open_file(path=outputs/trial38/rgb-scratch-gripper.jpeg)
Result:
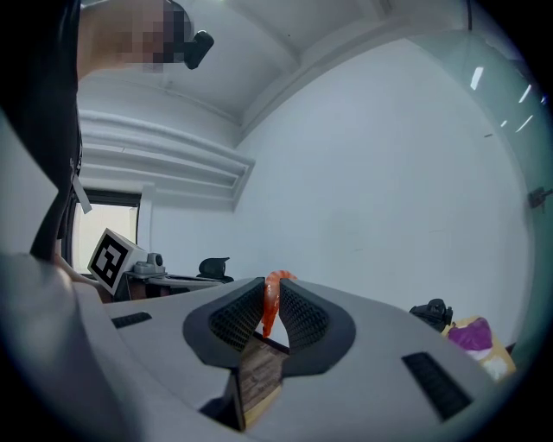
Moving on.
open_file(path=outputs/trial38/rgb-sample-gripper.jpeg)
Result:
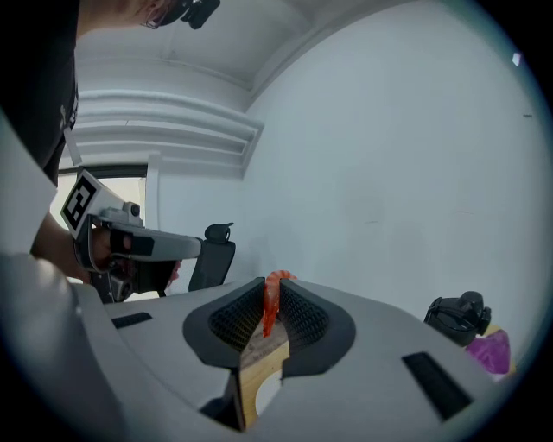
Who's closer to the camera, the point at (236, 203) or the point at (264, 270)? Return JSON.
{"value": "point at (264, 270)"}

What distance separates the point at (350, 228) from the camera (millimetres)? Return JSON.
{"value_mm": 650}

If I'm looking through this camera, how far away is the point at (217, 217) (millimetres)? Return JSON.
{"value_mm": 1381}

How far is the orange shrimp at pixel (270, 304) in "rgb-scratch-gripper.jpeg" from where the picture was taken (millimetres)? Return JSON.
{"value_mm": 98}

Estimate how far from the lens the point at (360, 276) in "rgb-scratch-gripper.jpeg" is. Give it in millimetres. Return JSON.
{"value_mm": 638}

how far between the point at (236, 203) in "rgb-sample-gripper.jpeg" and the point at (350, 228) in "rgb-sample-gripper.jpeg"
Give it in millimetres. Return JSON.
{"value_mm": 1273}

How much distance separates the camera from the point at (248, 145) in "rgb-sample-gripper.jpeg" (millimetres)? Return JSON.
{"value_mm": 1442}

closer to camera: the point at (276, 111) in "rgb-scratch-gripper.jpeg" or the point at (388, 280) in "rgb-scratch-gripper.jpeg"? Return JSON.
{"value": "point at (388, 280) in \"rgb-scratch-gripper.jpeg\""}

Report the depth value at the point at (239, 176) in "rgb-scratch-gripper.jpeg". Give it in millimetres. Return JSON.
{"value_mm": 1604}

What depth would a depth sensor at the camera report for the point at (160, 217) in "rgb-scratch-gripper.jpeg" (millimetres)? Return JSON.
{"value_mm": 1029}

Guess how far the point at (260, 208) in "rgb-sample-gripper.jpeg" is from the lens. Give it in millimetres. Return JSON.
{"value_mm": 1301}

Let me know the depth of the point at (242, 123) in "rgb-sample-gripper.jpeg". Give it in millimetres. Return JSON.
{"value_mm": 1102}

